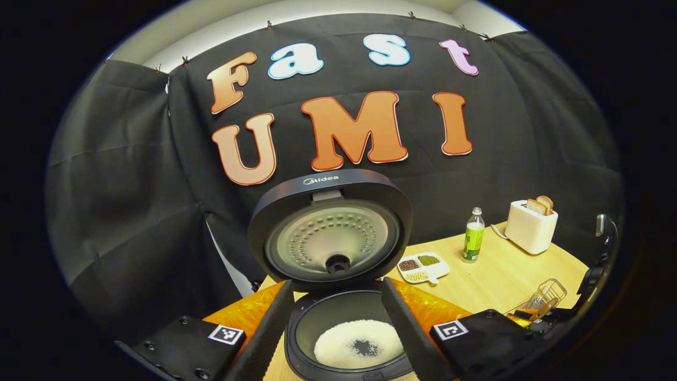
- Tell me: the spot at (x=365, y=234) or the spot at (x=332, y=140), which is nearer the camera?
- The spot at (x=365, y=234).
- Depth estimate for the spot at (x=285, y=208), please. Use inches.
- About 8 inches.
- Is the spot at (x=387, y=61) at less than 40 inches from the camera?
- Yes.
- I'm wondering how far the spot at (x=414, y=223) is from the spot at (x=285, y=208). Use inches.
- About 26 inches.
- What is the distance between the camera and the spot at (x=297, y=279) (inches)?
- About 12 inches.
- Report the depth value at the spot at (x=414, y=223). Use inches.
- About 29 inches.
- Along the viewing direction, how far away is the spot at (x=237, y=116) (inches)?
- About 27 inches.
